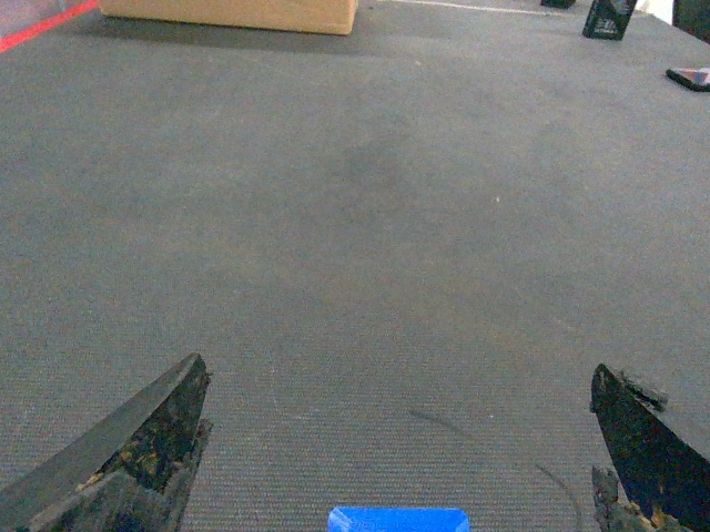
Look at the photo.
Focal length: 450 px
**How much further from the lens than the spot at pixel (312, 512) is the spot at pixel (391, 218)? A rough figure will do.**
Approx. 183 millimetres.

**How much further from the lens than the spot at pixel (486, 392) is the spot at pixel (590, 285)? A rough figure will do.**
Approx. 81 millimetres.

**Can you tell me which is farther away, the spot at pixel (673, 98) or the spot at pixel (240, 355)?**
The spot at pixel (673, 98).

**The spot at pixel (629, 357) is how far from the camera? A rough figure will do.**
Approx. 294 millimetres.

